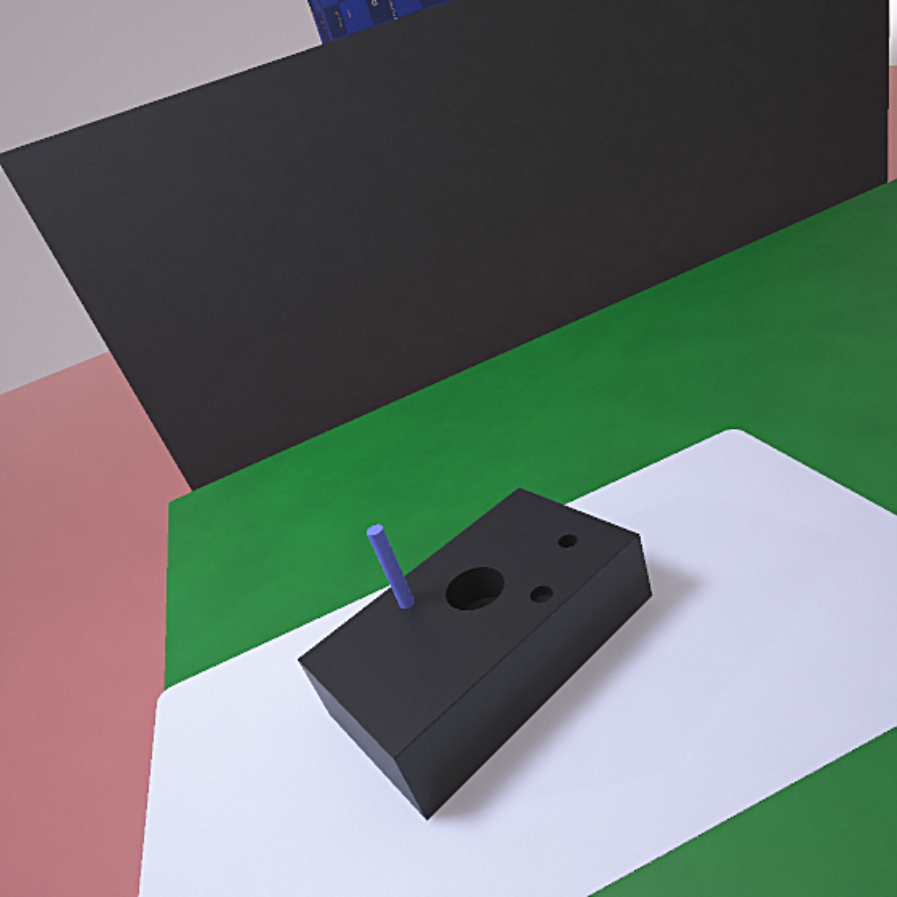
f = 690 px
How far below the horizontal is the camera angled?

28°.

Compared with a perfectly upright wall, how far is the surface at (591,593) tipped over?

0°.

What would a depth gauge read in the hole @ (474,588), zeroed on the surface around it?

2cm.

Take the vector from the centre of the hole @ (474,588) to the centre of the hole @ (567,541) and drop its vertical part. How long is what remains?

5cm.

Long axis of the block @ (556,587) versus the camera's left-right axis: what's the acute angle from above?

39°.

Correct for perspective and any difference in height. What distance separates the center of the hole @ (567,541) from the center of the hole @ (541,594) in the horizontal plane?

4cm.

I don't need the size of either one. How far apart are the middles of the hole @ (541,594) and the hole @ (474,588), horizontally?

3cm.

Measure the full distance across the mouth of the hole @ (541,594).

1cm.

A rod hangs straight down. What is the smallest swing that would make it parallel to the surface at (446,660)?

90°.

